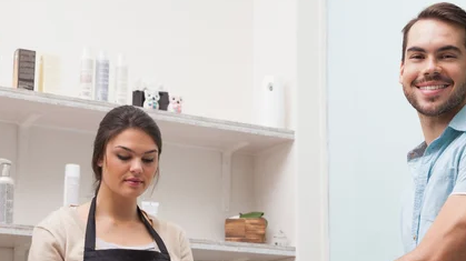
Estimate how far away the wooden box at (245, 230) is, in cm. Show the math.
Edge pixels: (224, 230), (266, 230)
Real size: about 16.9 cm
Apparent size = 266 - 224 = 42 px
Focal length: about 840 px
Distance = focal length * real size / apparent size = 840 * 16.9 / 42 = 338.0 cm
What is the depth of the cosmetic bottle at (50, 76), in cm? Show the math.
Edge pixels: (49, 53), (48, 93)
Real size: about 14.5 cm
Apparent size = sqrt((49 - 48)^2 + (93 - 53)^2) = 40 px
Distance = focal length * real size / apparent size = 840 * 14.5 / 40 = 304.5 cm
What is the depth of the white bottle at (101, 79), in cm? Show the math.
Edge pixels: (102, 51), (100, 101)
Real size: about 18.4 cm
Apparent size = sqrt((102 - 100)^2 + (101 - 51)^2) = 50 px
Distance = focal length * real size / apparent size = 840 * 18.4 / 50 = 309.1 cm
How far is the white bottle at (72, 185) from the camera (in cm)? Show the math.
Edge pixels: (72, 163), (71, 206)
Real size: about 15.3 cm
Apparent size = sqrt((72 - 71)^2 + (206 - 163)^2) = 43 px
Distance = focal length * real size / apparent size = 840 * 15.3 / 43 = 298.9 cm
